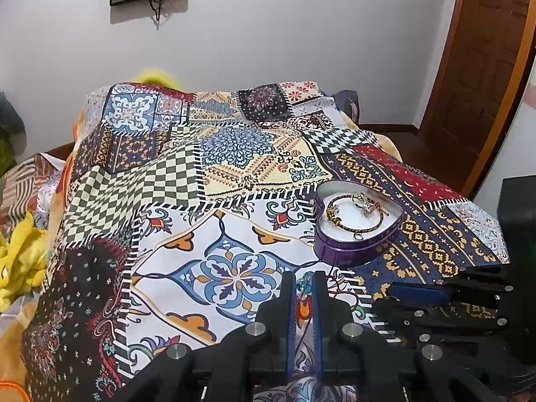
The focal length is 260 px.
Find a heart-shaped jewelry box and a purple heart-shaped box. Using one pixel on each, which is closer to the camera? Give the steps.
Heart-shaped jewelry box: pixel (359, 222), depth ≈ 26.5 cm
Purple heart-shaped box: pixel (340, 252), depth ≈ 23.3 cm
Compare the depths: 23.3 < 26.5
Closer: purple heart-shaped box
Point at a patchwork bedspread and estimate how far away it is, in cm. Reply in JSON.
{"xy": [190, 207], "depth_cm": 27.3}
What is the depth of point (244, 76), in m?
1.280
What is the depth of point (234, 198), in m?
0.297
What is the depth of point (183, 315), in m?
0.162
